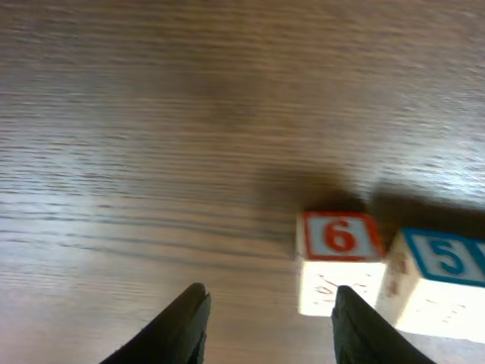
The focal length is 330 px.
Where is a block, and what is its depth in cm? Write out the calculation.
Pixel: (340, 247)
Opposite edges: (299, 264), (383, 264)
Size in pixels = 383 - 299 = 84 px
True size ≈ 2.9 cm
Depth = focal length × true size / size in pixels = 330 × 2.9 / 84 = 11.4 cm
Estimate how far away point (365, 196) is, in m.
0.135
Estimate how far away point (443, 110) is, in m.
0.115
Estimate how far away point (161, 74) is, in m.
0.112
